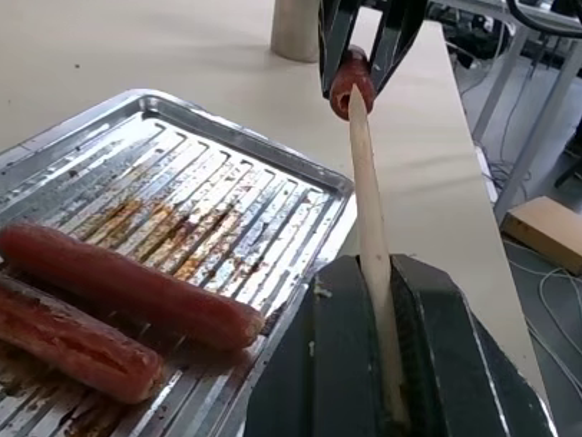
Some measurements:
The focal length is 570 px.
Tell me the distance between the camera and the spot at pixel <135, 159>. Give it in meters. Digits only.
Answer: 0.282
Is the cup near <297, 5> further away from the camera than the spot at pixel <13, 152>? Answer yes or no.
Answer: Yes
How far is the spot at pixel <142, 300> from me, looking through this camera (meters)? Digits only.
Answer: 0.191
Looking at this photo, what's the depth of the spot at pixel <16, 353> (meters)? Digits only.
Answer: 0.172
